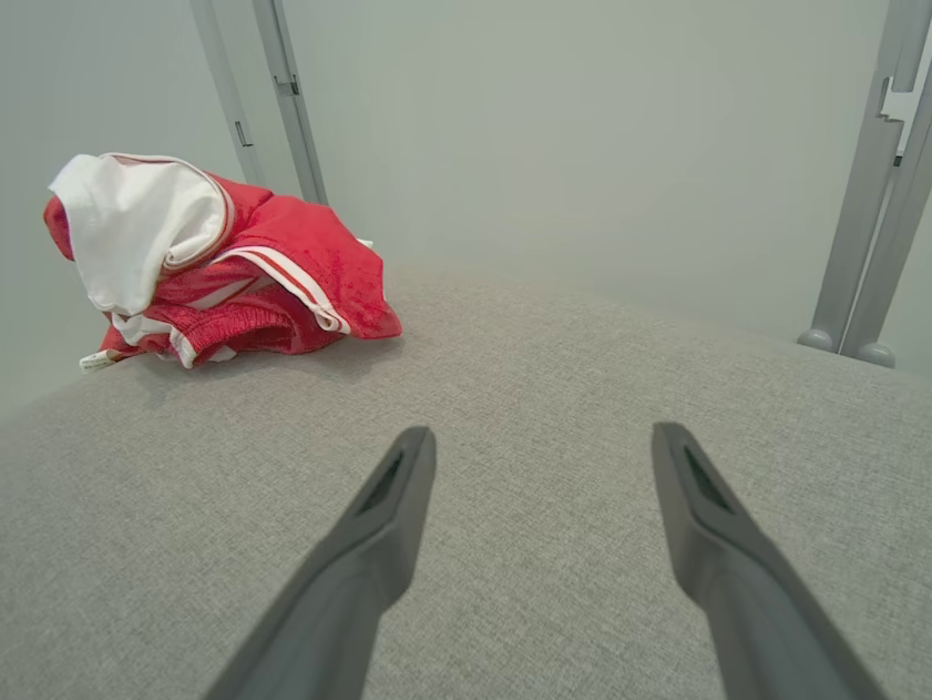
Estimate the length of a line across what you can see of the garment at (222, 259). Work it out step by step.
True span ~ 12.4 cm
Edge pixels: (220, 359), (224, 178)
Span in pixels = sqrt((224 - 220)**2 + (359 - 178)**2) = 181 px
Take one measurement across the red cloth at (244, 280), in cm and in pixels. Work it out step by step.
True span ~ 12.4 cm
Edge pixels: (232, 180), (253, 350)
Span in pixels = sqrt((253 - 232)**2 + (350 - 180)**2) = 171 px
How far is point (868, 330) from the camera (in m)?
0.613
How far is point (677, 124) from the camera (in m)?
0.632
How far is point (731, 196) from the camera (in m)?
0.632
